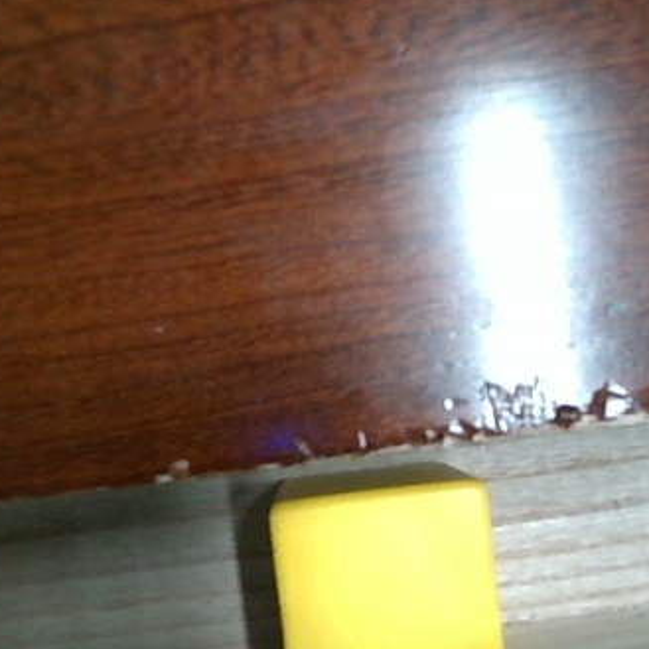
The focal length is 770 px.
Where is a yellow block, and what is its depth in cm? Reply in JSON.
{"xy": [383, 551], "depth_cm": 18.1}
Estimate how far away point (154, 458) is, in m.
0.133
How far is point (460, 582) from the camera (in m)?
0.183
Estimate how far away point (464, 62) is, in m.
0.135
